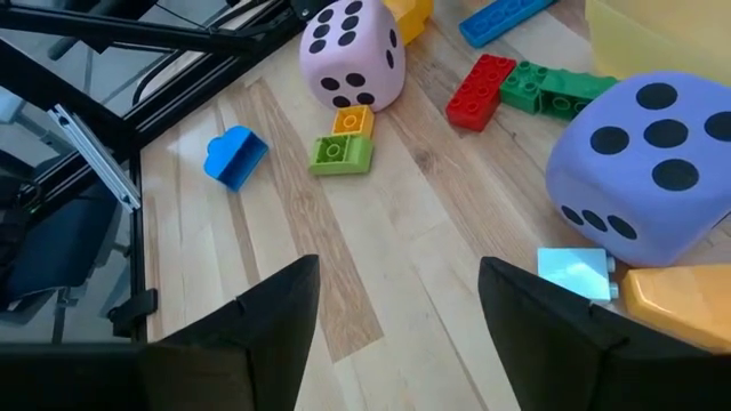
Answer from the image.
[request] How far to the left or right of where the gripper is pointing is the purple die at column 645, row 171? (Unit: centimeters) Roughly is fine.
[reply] 12 centimetres right.
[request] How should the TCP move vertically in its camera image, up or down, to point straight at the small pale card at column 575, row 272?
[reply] Down.
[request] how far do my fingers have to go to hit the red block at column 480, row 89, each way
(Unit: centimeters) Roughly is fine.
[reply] 8 centimetres right / 4 centimetres up / 23 centimetres forward.
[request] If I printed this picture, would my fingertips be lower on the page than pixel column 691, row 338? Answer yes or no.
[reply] No.
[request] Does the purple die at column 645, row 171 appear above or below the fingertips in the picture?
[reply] Above.
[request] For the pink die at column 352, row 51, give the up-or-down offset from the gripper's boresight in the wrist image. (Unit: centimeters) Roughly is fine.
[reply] 7 centimetres up.
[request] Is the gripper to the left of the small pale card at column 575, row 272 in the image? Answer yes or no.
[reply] Yes.
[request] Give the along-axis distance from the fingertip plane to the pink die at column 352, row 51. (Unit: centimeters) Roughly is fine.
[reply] Approx. 24 centimetres.
